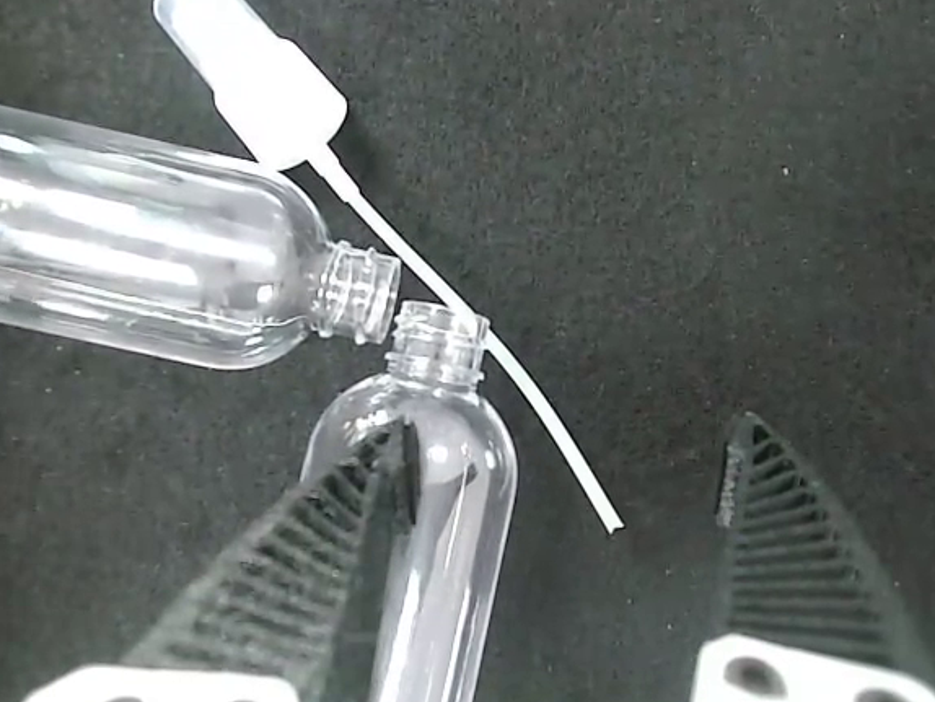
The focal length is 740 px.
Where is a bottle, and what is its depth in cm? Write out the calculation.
Location: (127, 241)
Edges: (154, 353), (199, 151)
Size in pixels = sqrt((199 - 154)**2 + (353 - 151)**2) = 207 px
Real size ~ 4.2 cm
Depth = focal length * real size / size in pixels = 740 * 4.2 / 207 = 15.0 cm
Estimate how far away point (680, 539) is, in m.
0.173
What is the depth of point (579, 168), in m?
0.183
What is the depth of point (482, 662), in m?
0.168
